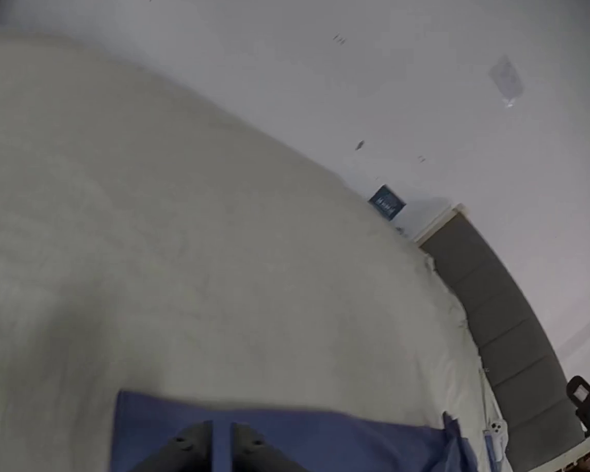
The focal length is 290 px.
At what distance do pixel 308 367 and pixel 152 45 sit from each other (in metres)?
1.108

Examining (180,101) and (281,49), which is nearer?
(180,101)

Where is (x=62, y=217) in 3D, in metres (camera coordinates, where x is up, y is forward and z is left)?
(0.029, 0.224, 0.222)

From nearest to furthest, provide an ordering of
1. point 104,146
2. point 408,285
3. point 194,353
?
point 194,353, point 104,146, point 408,285

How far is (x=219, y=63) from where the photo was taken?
93.2 centimetres

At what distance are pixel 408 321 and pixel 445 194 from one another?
996 mm

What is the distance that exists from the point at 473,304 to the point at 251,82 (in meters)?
1.181

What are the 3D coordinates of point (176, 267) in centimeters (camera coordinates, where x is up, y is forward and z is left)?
(-3.1, 28.4, 12.3)

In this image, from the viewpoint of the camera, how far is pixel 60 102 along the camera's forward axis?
1.158 feet

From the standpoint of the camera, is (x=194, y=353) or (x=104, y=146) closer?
(x=194, y=353)

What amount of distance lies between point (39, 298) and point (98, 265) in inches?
2.57

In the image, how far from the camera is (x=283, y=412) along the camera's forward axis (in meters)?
0.246

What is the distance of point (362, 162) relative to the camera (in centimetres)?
126.2

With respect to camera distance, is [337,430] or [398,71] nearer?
[337,430]

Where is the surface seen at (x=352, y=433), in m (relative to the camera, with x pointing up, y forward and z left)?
(-0.216, 0.279, -0.077)

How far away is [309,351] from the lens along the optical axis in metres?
0.341

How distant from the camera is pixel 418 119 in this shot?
3.828 ft

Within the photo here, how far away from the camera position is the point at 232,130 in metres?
0.770

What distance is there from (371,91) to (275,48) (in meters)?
0.393

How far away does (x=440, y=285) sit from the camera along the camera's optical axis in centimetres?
113.7

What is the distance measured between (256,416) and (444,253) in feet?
4.275

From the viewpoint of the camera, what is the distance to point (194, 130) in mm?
589

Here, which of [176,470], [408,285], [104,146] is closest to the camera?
[176,470]
